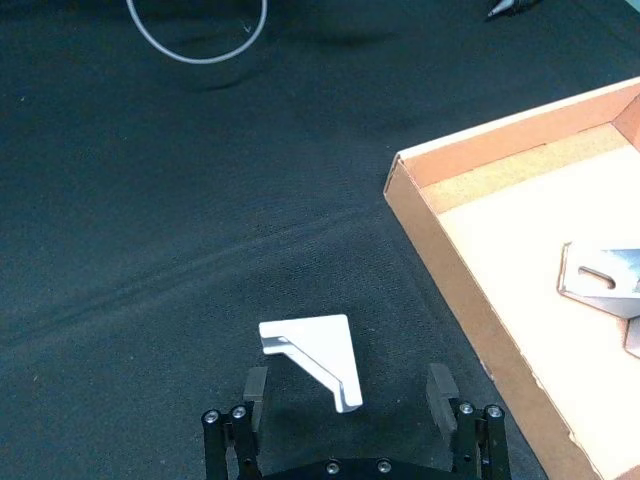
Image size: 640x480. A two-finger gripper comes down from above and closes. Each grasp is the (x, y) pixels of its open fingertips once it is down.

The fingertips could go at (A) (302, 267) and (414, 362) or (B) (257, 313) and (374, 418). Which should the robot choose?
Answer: B

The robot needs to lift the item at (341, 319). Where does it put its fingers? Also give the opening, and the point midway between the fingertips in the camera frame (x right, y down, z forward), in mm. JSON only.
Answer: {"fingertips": [[237, 345], [378, 397]], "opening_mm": 72, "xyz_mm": [-6, 63, 190]}

